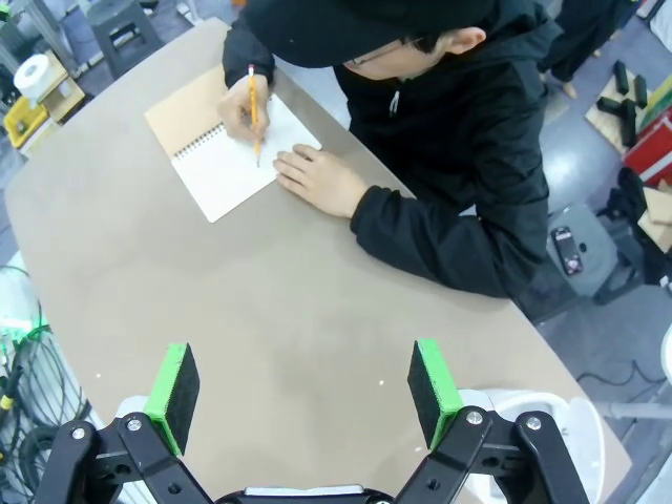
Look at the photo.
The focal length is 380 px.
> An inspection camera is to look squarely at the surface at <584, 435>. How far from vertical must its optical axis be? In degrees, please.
79°.
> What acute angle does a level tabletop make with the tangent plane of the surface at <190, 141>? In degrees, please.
1°.
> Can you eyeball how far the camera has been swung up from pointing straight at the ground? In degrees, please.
16°.
